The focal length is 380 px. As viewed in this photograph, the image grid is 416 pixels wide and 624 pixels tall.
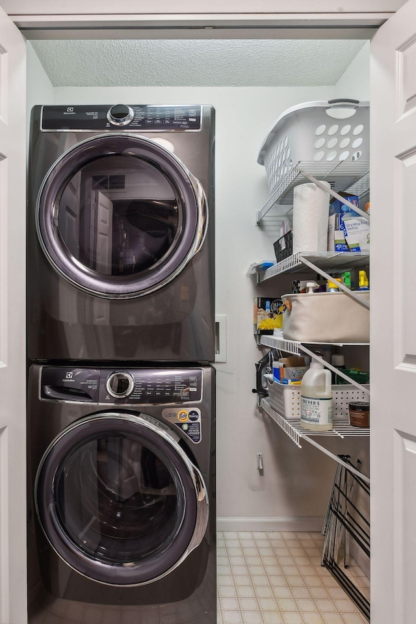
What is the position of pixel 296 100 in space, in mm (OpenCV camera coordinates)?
(469, -1127, 2041)

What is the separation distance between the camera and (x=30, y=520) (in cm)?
127

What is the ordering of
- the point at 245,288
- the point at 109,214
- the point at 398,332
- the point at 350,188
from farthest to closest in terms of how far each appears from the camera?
1. the point at 245,288
2. the point at 350,188
3. the point at 109,214
4. the point at 398,332

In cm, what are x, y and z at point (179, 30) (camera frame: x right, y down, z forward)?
(-9, -85, 116)

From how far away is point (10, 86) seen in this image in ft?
3.51

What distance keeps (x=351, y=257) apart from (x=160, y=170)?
76cm

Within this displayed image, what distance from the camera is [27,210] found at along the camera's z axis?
1.34 m

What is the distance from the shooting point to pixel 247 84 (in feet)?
6.62

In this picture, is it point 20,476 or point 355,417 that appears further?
point 355,417

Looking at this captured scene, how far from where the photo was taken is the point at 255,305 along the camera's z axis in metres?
2.01

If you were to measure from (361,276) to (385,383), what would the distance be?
454 mm

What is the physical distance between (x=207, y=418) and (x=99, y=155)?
973 mm

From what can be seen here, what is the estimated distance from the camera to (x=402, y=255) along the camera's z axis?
103 cm

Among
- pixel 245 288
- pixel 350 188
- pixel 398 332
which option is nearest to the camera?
pixel 398 332

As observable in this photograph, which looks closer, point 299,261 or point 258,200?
point 299,261

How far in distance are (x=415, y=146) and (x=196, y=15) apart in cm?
72

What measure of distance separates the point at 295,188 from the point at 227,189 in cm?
64

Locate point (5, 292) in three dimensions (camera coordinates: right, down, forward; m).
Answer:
(-0.56, -0.05, 1.06)

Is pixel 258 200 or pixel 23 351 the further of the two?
pixel 258 200

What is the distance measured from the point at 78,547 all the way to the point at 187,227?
3.68ft

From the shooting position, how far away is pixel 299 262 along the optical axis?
1.43 meters

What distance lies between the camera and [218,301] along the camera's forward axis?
6.67ft

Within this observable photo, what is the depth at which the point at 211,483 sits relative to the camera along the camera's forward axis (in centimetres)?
128
